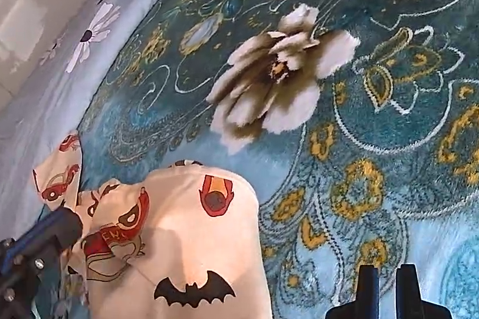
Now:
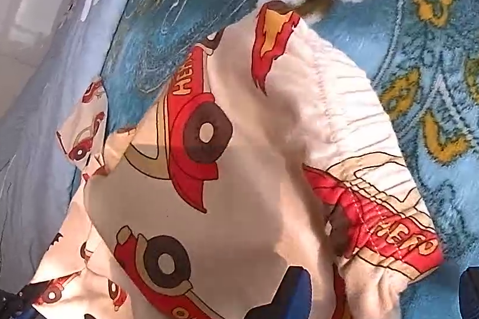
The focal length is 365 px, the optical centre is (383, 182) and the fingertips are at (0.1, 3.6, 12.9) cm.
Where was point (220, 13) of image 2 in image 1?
[186, 113]
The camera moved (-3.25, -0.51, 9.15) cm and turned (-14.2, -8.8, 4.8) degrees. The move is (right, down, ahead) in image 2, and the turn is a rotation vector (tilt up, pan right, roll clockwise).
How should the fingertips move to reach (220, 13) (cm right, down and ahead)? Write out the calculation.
In image 1: (186, 113)
Lens distortion: too large to triangulate
Estimated depth: about 24.6 cm
Right of the camera: about -13.0 cm
Down from the camera: about -13.4 cm
Offset = (right, down, depth) - fingertips = (-13.0, -13.4, 24.6) - (0.1, 3.6, 12.9) = (-13.1, -17.0, 11.7) cm
Is that point where the fingertips would close? no
